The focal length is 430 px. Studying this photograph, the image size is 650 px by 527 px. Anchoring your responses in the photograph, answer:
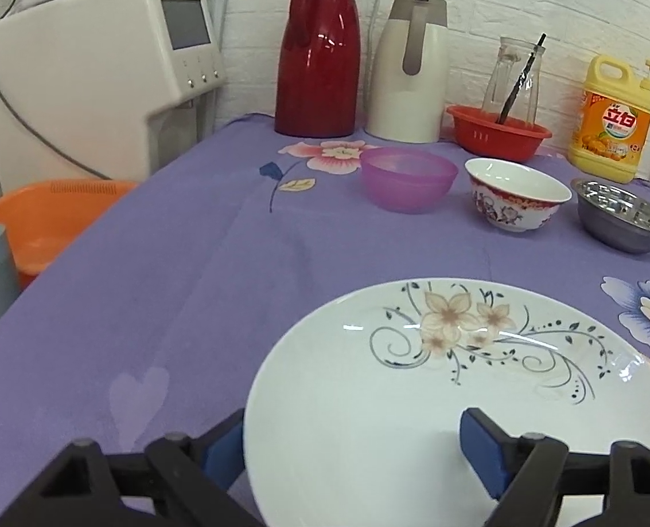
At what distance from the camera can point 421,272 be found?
317 mm

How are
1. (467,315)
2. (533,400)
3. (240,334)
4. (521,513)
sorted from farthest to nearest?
1. (240,334)
2. (467,315)
3. (533,400)
4. (521,513)

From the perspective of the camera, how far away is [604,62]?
0.598 m

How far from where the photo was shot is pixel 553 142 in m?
0.769

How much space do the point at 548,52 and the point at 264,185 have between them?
0.635 m

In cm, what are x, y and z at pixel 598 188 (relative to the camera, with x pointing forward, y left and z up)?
(44.5, -33.2, 10.3)

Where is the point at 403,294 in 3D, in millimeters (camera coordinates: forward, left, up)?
(200, -37, -15)

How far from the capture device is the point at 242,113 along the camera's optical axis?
83.4cm

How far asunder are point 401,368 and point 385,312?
2.7cm

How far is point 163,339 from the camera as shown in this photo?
0.240m

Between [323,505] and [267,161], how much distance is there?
1.470ft

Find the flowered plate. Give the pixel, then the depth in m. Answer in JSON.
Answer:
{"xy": [459, 390], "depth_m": 0.181}

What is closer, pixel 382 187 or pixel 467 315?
pixel 467 315

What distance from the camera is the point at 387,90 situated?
641mm

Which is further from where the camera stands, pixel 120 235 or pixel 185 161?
pixel 185 161

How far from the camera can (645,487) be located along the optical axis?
0.063 meters

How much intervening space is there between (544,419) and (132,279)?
0.911 feet

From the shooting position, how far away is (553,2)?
62.7cm
